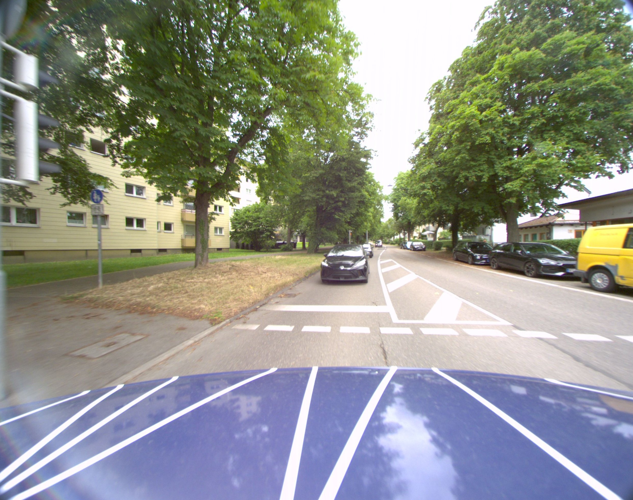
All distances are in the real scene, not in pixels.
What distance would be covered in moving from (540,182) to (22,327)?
2161 centimetres

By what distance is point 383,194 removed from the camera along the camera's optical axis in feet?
216

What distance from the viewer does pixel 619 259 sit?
20.6 feet

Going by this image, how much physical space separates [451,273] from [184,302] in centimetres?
1165

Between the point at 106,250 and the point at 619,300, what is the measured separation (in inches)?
1016

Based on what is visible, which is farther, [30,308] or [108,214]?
[108,214]

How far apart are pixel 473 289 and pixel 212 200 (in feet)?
35.7

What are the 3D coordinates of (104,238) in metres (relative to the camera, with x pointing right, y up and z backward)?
(-15.41, 0.79, -16.89)

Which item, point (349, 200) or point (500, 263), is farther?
point (349, 200)

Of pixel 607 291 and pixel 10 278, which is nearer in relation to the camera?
pixel 607 291

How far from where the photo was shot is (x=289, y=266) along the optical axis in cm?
1304

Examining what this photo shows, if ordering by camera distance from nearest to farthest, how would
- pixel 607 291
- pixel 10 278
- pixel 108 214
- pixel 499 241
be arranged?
pixel 607 291, pixel 10 278, pixel 108 214, pixel 499 241

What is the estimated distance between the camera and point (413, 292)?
7618 mm

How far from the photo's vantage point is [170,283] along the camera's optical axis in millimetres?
8089

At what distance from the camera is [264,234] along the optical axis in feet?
94.8

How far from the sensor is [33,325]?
15.4 feet

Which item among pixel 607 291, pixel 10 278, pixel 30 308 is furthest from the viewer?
pixel 10 278

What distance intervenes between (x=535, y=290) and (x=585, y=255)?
164 centimetres

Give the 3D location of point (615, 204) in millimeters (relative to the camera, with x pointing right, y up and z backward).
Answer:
(18018, 2715, -14083)

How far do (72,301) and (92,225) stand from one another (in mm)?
14262

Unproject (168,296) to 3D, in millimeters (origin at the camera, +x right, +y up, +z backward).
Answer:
(-4061, -1281, -6371)

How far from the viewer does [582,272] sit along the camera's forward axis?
7254 mm

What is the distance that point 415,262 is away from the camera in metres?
17.3
